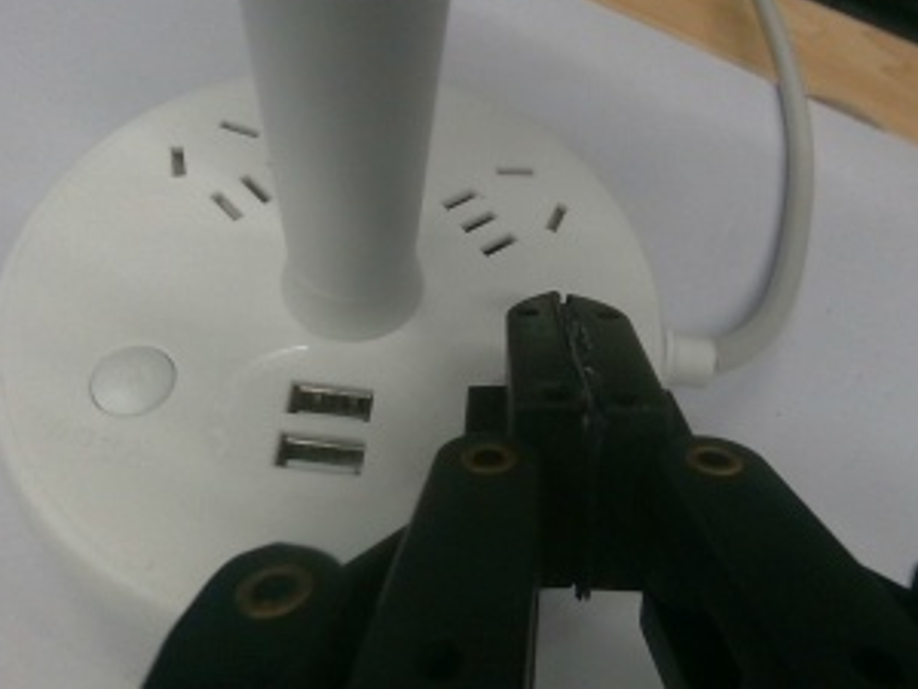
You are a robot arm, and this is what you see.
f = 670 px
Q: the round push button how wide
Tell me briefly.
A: Somewhere near 0.012 m.
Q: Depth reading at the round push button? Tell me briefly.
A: I'd say 0.103 m.
